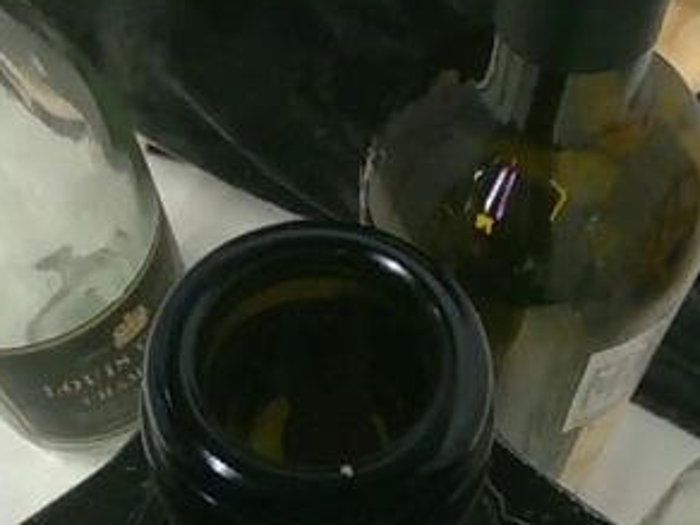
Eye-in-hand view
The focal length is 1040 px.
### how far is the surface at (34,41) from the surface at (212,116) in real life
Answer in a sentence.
The estimated distance from the surface at (34,41) to the surface at (212,116) is 10 cm.

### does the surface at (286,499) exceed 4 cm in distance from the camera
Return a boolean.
true

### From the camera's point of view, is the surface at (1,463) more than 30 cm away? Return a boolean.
true

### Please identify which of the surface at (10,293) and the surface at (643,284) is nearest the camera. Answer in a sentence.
The surface at (10,293) and the surface at (643,284) differ in depth, and the closer of them is the surface at (643,284).

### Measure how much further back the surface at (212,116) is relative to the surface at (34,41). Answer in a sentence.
The range offset of the surface at (212,116) beyond the surface at (34,41) is 10 cm.

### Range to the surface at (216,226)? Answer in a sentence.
As far as I can tell, the surface at (216,226) is 43 cm from the camera.

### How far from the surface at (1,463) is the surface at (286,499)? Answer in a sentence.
A straight line from the surface at (286,499) to the surface at (1,463) would be 33 cm long.

